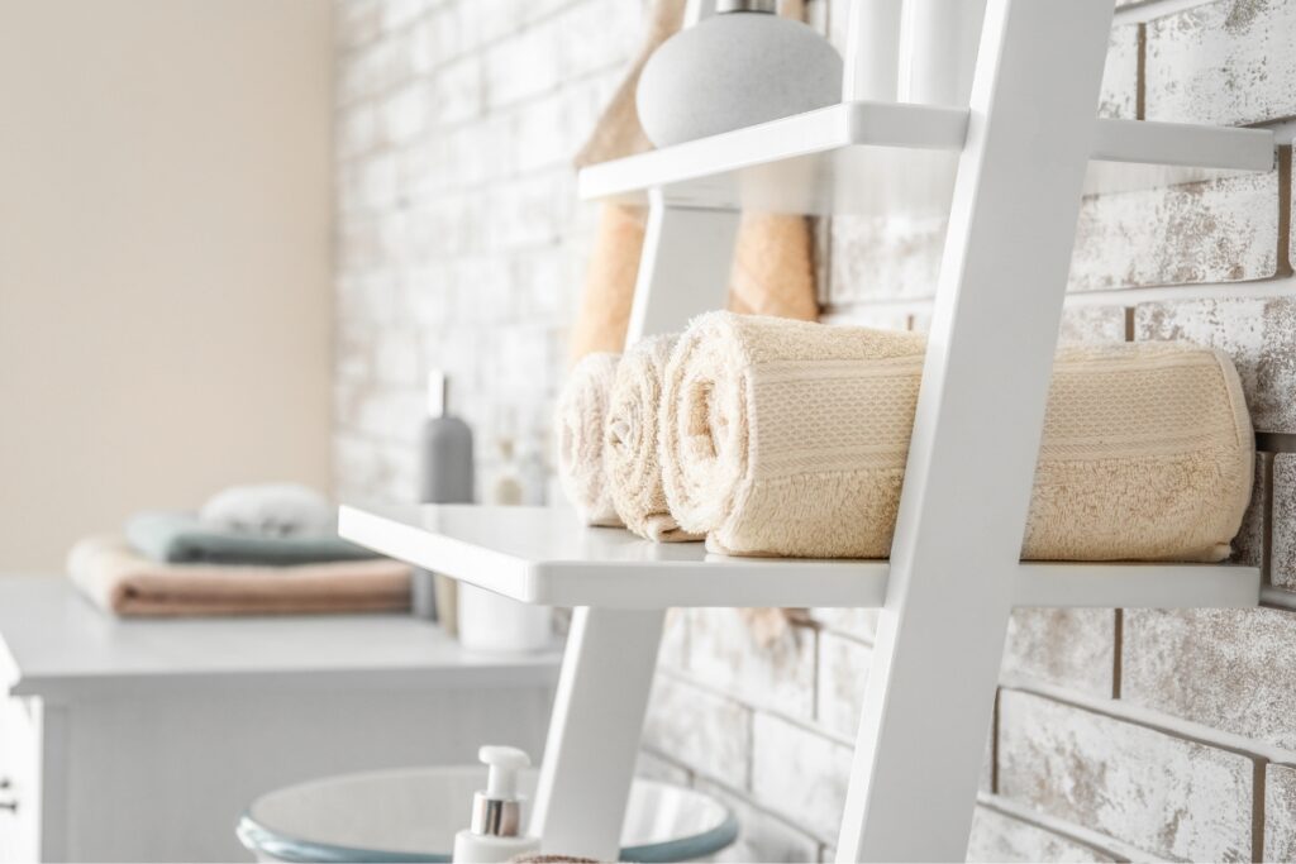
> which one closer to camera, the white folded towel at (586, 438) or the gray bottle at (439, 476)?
white folded towel
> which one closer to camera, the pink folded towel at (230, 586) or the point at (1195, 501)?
point at (1195, 501)
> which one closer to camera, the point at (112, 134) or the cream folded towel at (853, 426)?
cream folded towel at (853, 426)
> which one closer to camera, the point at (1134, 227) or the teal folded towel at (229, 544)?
point at (1134, 227)
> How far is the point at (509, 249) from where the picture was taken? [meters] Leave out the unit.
2.57
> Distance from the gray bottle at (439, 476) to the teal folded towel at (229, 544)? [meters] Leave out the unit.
0.24
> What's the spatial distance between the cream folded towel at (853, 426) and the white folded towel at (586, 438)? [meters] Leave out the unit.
0.22
